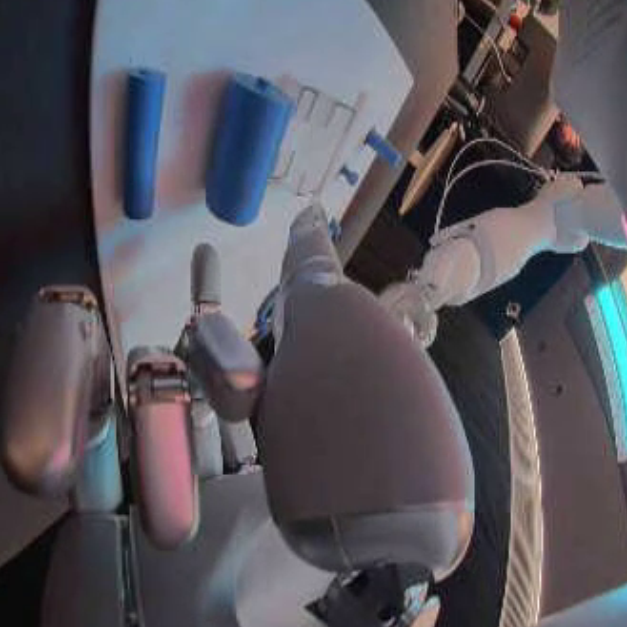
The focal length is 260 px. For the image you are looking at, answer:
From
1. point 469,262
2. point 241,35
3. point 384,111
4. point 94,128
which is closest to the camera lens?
point 94,128

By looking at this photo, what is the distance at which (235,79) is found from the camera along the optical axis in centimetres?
9.8

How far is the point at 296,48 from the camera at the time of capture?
12.3 centimetres

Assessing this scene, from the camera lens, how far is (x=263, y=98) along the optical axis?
0.096m

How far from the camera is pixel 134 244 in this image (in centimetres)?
11.4

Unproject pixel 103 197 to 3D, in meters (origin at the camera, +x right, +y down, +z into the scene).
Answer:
(-0.090, -0.043, 0.083)

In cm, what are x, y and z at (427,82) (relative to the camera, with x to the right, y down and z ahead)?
(21.8, -32.2, 37.4)

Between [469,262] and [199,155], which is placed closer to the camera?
[199,155]

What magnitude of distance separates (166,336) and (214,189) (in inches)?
4.36

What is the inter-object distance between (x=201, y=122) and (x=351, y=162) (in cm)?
22.0

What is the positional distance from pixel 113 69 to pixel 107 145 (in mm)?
26

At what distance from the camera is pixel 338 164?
257 mm

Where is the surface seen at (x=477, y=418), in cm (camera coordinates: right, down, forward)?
(123.6, 59.6, 167.6)

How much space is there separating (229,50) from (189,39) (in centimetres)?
2.3

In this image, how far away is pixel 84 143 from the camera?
0.218ft

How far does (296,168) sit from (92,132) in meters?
0.138

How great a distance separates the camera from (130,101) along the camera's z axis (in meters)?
0.063

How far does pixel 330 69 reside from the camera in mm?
158

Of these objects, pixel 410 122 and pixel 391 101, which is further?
pixel 410 122

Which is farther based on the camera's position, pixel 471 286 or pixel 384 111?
pixel 471 286

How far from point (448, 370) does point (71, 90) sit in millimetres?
2013

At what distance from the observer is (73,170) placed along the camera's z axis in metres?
0.068

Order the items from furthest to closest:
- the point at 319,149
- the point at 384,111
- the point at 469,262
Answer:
the point at 469,262 → the point at 384,111 → the point at 319,149
